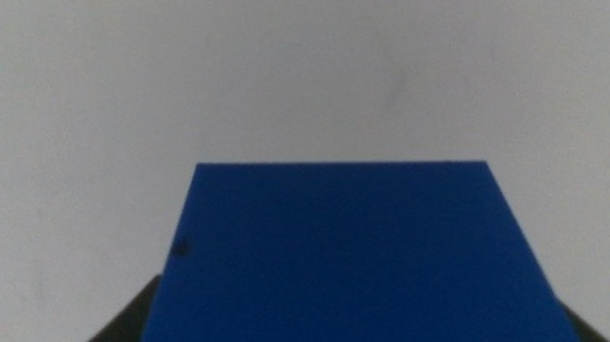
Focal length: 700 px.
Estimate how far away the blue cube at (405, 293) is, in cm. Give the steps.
True span ≈ 5.4 cm
Edges: (156, 293), (553, 293)
Span in pixels = 553 − 156 = 397 px
Distance = focal length × true span / span in pixels = 700 × 5.4 / 397 = 9.5 cm
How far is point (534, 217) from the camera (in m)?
0.270
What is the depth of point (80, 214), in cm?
27.5
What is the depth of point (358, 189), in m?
0.114
